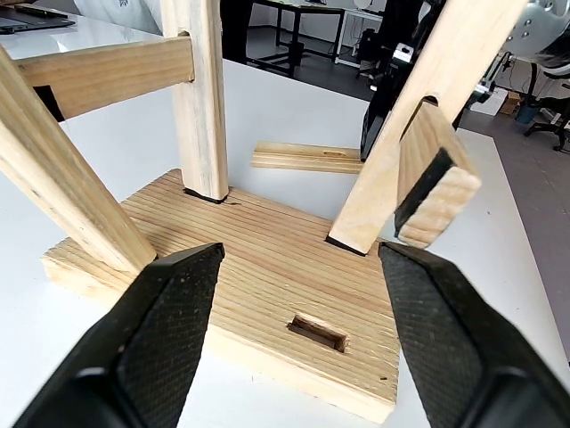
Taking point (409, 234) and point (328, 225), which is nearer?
point (409, 234)

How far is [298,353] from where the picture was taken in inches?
6.16

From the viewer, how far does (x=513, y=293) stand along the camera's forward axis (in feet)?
0.830

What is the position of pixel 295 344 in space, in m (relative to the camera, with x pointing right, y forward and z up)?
(0.001, 0.160, -0.067)

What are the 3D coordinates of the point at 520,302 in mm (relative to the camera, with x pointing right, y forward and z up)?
(207, 246, -64)

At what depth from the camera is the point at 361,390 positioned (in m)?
0.148

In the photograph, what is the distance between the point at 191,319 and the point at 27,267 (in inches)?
8.00

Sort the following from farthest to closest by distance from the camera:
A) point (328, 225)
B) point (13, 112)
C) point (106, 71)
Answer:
point (328, 225), point (106, 71), point (13, 112)

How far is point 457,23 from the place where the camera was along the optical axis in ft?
0.414

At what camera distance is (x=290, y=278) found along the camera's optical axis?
0.643 feet

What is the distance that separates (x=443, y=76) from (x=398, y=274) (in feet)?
0.385

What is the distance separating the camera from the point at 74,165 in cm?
11.6

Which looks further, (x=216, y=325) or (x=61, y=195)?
(x=216, y=325)

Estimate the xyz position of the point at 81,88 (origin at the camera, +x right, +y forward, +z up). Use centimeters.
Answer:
(-9.1, 11.6, 6.2)

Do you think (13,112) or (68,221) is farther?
(68,221)

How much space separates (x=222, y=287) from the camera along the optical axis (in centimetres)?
18.1

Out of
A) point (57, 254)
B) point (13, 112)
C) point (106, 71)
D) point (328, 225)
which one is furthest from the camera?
point (328, 225)

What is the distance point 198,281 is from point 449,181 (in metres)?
0.083

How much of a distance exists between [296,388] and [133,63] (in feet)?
0.649

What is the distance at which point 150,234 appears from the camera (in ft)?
0.662

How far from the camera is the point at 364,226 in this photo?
0.209 m

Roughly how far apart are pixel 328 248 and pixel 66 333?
18.6 centimetres

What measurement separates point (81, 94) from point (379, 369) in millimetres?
203
